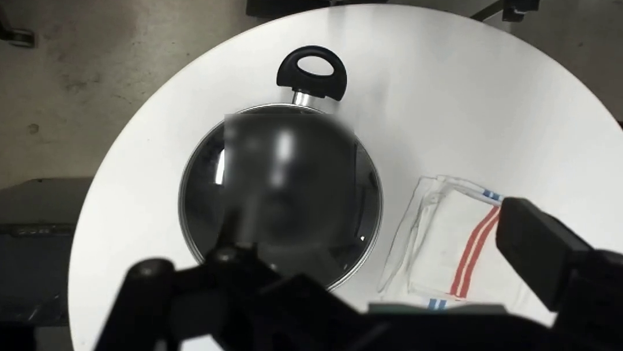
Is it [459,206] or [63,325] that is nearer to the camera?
[459,206]

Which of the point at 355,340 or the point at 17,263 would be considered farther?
the point at 17,263

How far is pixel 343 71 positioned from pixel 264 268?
40.6cm

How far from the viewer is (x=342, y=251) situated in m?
0.547

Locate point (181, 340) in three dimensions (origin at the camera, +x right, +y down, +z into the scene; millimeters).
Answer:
(-34, 43, 111)

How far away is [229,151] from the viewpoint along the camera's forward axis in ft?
1.740

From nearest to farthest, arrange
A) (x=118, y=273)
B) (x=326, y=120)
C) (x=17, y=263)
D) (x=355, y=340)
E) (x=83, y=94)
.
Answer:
(x=355, y=340) → (x=326, y=120) → (x=118, y=273) → (x=17, y=263) → (x=83, y=94)

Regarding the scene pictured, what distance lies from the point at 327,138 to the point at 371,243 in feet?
0.454

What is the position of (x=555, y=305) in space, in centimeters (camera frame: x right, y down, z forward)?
(7.4, 3.9, 13.1)

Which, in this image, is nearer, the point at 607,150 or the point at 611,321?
the point at 611,321

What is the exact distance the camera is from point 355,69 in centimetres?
59.5

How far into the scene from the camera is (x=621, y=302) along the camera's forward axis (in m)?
0.095

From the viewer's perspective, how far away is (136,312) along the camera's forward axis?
9.2 cm

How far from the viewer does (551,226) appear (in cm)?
13.6

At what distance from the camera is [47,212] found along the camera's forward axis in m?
1.002

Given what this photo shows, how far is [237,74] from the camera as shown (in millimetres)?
601

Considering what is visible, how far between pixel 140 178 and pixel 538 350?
2.067ft

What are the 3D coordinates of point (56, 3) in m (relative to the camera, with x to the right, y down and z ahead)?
(-0.792, -0.533, 1.282)

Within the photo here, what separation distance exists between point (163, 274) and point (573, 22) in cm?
155.6

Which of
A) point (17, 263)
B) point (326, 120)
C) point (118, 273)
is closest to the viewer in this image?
point (326, 120)

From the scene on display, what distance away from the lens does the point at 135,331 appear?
0.087 m

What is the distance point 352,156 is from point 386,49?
181 mm

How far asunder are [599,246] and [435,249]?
0.262 m
